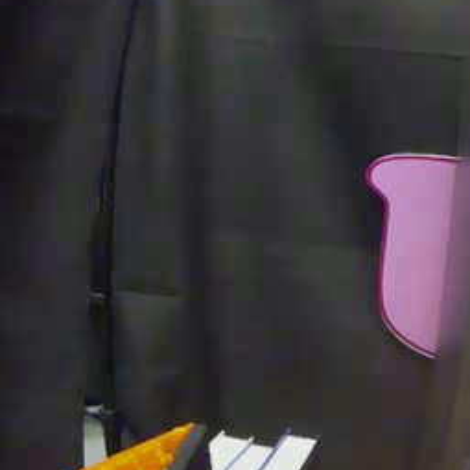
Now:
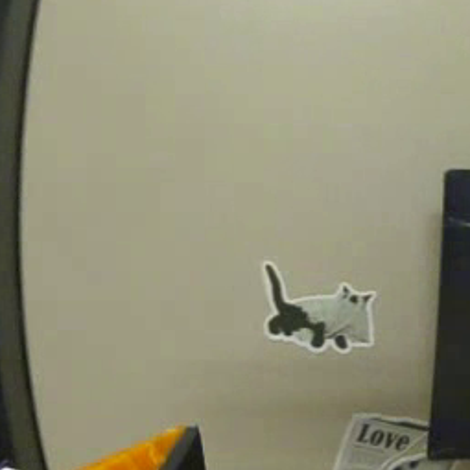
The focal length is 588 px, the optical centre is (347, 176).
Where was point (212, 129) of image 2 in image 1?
out of view
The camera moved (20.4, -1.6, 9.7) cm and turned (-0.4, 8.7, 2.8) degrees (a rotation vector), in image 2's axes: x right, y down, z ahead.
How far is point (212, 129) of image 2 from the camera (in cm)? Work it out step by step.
In image 1: out of view, so can't triangulate
Estimated depth: about 25.7 cm
